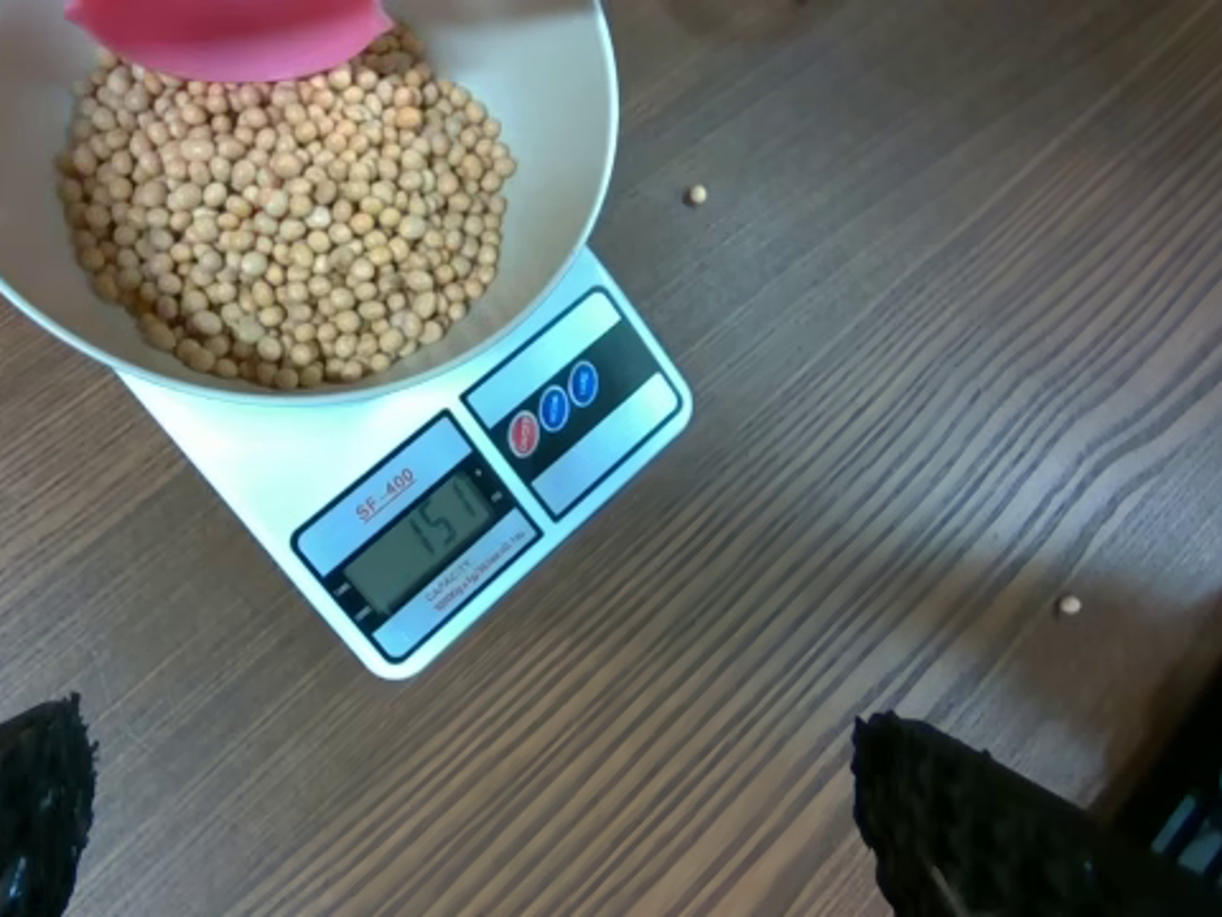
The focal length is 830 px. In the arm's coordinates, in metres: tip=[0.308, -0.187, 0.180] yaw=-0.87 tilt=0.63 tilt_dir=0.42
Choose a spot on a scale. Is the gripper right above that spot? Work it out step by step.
Scale: pixel (408, 495)
Going straight down, the gripper lands at: (379, 639)
Error right in the image ≈ 0.008 m
Error up in the image ≈ 0.047 m
Image right, in the arm's axes = (cos(yaw), sin(yaw)) = (cos(-0.87), sin(-0.87)) = (0.645, -0.764)
Image up, in the arm's axes = (-sin(yaw), cos(yaw)) = (0.764, 0.645)
Move = error right · image right + error up · image up = 0.008 · (0.645, -0.764) + 0.047 · (0.764, 0.645) = (0.041, 0.024) m
Goal = tip + move = (0.308, -0.187) + (0.041, 0.024) = (0.349, -0.163) m
Distance to move = √(0.041² + 0.024²) = 0.048 m
Lined up (within 0.02 m)? 0.048 ≥ 0.02, so no
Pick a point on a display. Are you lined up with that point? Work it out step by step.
Display: pixel (408, 551)
Going straight down, the gripper lands at: (379, 639)
Error right in the image ≈ 0.008 m
Error up in the image ≈ 0.028 m
Image right, in the arm's axes = (cos(yaw), sin(yaw)) = (cos(-0.87), sin(-0.87)) = (0.645, -0.764)
Image up, in the arm's axes = (-sin(yaw), cos(yaw)) = (0.764, 0.645)
Move = error right · image right + error up · image up = 0.008 · (0.645, -0.764) + 0.028 · (0.764, 0.645) = (0.027, 0.012) m
Goal = tip + move = (0.308, -0.187) + (0.027, 0.012) = (0.335, -0.175) m
Distance to move = √(0.027² + 0.012²) = 0.030 m
Lined up (within 0.02 m)? 0.030 ≥ 0.02, so no
